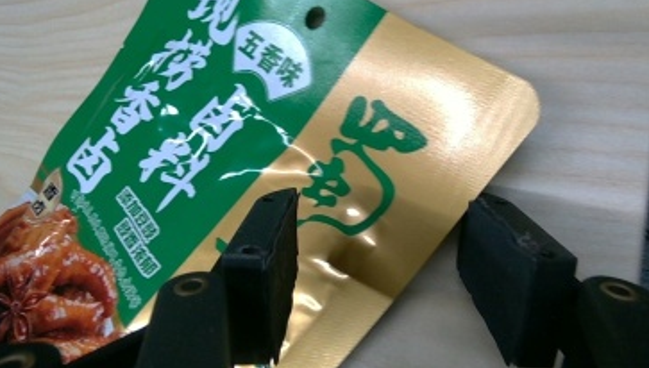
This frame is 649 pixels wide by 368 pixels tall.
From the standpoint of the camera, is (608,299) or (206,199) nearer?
(608,299)

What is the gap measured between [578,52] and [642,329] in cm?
8.5

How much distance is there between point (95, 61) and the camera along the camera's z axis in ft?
0.627

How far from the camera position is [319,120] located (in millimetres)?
128

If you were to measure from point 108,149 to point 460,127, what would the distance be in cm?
13.3

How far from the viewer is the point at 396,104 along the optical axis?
0.388 feet

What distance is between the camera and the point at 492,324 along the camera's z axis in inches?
3.04

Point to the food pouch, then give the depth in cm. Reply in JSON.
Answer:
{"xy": [231, 127], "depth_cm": 14.0}

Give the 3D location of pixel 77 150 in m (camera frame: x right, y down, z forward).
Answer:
(-0.101, -0.014, 0.164)

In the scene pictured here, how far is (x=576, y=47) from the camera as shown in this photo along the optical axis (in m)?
0.110

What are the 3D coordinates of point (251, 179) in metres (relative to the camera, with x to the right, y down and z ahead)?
(-0.024, -0.001, 0.131)

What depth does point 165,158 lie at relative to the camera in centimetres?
14.5

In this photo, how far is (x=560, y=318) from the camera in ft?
0.221

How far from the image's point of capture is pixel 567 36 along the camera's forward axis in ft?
0.366

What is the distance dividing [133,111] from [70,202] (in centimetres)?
4.4

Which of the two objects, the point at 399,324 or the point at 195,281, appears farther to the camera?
the point at 399,324

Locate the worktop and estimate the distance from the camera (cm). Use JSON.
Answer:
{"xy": [589, 83], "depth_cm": 10.7}

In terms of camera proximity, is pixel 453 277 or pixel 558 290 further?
pixel 453 277
